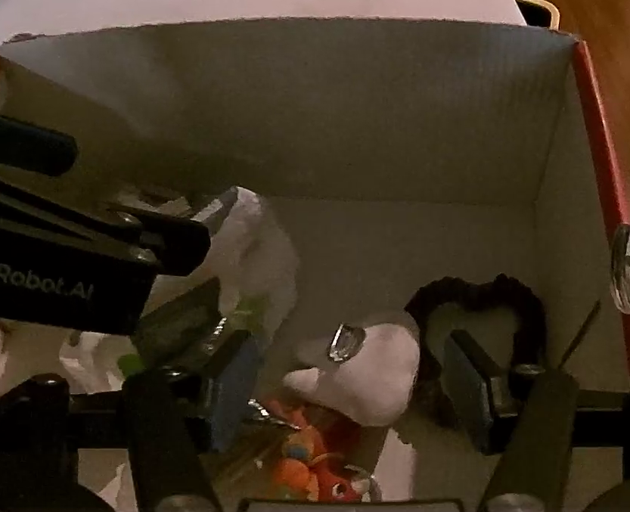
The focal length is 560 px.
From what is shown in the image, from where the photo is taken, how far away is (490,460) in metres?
0.213

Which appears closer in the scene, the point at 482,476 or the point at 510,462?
the point at 510,462

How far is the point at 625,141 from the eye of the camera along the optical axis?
4.152ft

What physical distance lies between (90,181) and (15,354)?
10.6cm

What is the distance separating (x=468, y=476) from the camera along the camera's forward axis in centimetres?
21.0

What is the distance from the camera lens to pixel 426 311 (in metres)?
0.247

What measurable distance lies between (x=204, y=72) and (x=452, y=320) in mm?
156

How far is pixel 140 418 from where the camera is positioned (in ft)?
0.265

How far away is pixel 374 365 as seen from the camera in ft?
0.692

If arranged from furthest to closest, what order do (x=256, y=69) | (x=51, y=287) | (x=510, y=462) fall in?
(x=256, y=69), (x=51, y=287), (x=510, y=462)

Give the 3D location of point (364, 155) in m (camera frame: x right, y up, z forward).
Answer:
(0.023, 0.047, 0.264)

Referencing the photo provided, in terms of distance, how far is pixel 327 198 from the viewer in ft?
0.960

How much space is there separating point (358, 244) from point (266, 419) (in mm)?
100

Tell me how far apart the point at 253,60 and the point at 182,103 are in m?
0.045

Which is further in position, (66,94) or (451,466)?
(66,94)

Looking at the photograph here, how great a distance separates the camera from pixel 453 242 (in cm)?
27.0

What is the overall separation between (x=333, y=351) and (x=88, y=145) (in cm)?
17.2

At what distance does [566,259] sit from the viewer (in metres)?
0.207

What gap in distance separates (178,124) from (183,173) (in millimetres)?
34

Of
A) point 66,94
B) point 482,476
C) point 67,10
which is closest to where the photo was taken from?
point 482,476

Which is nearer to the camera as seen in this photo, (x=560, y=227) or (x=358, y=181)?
(x=560, y=227)

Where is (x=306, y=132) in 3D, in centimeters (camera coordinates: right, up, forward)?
(-0.4, 5.7, 25.8)

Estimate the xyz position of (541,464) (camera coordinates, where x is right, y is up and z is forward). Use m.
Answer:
(0.029, -0.027, 0.065)
